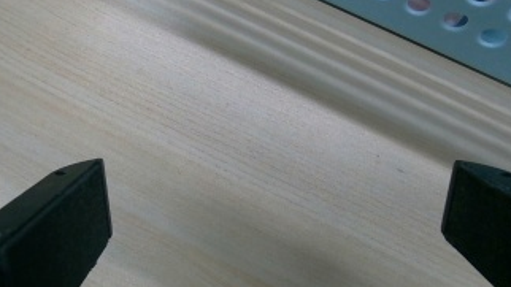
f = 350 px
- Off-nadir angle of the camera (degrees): 16 deg
